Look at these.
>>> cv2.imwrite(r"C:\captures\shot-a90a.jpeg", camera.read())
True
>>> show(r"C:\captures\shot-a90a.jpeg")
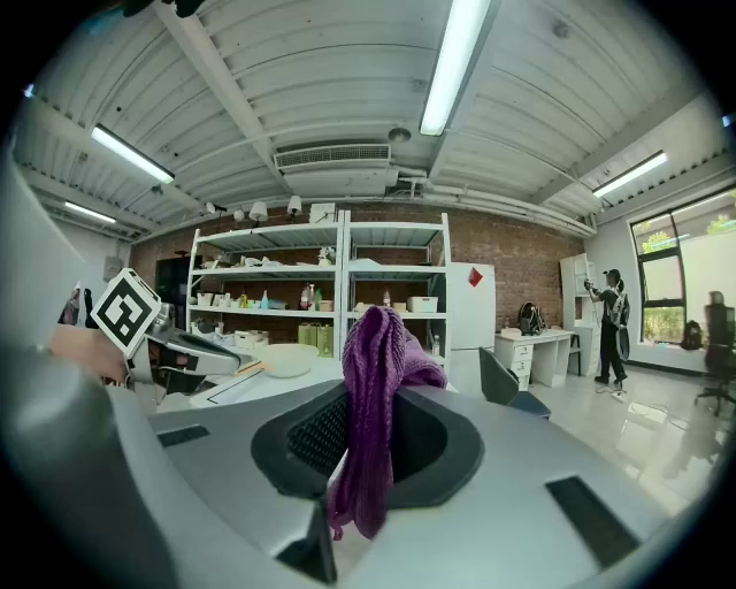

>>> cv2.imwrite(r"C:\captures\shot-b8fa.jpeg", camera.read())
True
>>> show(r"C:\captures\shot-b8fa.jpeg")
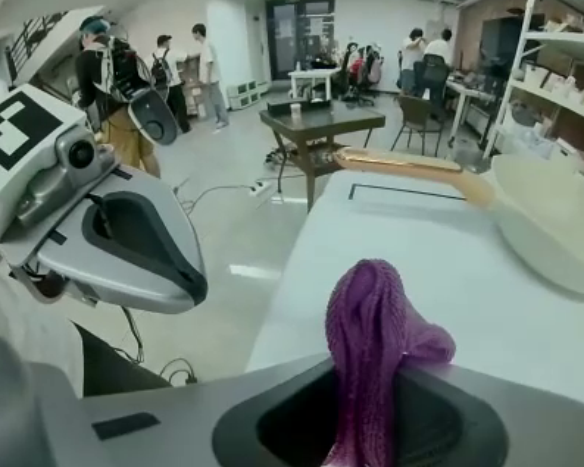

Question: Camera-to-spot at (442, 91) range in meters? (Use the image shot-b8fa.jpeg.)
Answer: 2.5

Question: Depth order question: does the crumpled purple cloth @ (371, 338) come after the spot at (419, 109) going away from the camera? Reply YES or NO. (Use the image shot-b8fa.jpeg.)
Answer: NO

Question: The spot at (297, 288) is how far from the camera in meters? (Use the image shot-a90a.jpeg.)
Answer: 2.2

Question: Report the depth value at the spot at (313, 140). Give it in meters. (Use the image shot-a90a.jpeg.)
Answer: 1.6

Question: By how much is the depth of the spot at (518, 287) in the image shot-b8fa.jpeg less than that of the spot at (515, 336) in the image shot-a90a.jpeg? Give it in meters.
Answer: 1.5

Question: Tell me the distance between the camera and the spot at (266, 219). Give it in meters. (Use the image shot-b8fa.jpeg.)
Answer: 1.7

